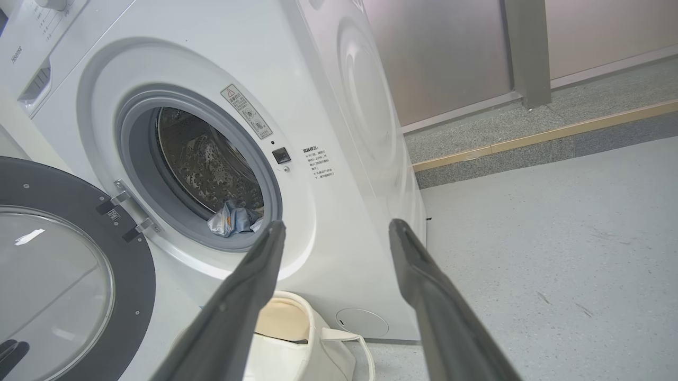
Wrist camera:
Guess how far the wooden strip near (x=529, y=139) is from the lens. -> 86.2 cm
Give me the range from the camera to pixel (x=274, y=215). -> 45.5 cm
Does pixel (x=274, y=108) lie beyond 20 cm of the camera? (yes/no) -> yes
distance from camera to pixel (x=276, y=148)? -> 38.5 cm
